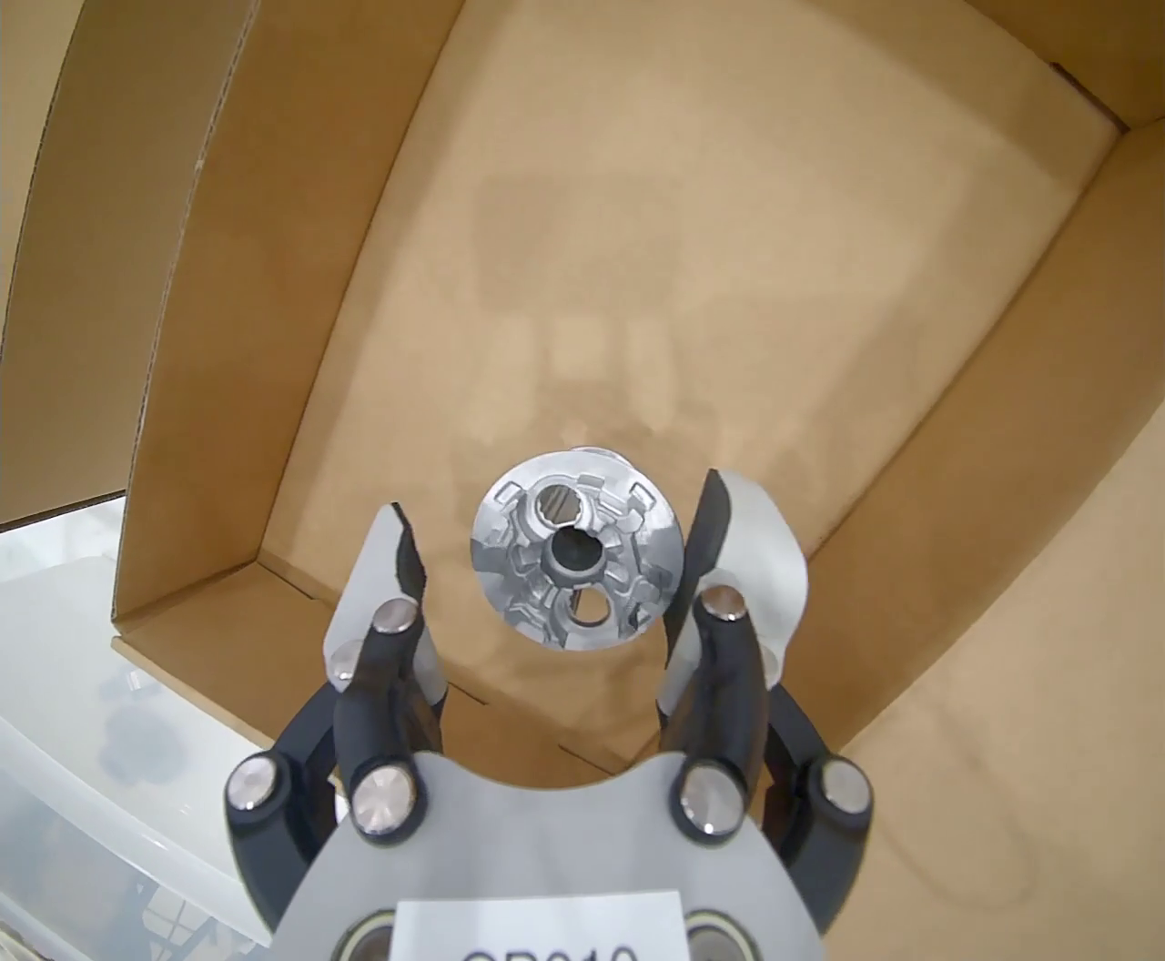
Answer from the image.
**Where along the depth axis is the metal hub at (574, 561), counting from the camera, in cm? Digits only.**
11.7

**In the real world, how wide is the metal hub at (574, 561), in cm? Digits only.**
5.3

